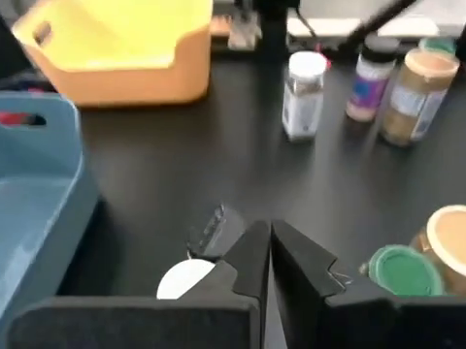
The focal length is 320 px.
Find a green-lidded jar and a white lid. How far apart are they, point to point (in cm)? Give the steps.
Green-lidded jar: at (430, 44), depth ≈ 41.0 cm
White lid: at (308, 61), depth ≈ 38.7 cm
Offset across the image ≈ 17.0 cm
Depth offset = 41.0 - 38.7 = 2.3 cm
Total distance = √(offset across the image² + depth offset²) = √(17.0² + 2.3²) = 17.2 cm
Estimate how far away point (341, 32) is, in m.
0.648
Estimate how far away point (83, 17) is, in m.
0.555
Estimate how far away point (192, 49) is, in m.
0.445
